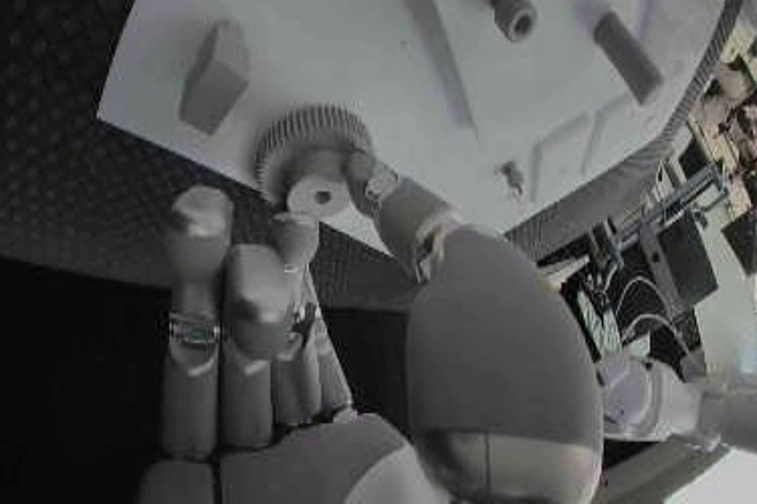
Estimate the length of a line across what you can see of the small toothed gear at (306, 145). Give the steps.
Physical span ~ 4.9 cm
Edge pixels: (257, 175), (356, 117)
Span in the image = sqrt((356 - 257)**2 + (175 - 117)**2) = 115 px
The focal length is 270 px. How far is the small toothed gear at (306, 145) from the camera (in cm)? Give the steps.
Distance = focal length * physical span / span in the image = 270 * 4.9 / 115 = 11.5 cm
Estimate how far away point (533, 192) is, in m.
0.247
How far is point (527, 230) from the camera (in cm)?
37.6
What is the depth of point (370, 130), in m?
0.131
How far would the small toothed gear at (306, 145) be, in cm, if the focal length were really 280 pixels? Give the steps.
Distance = focal length * physical span / span in the image = 280 * 4.9 / 115 = 11.9 cm
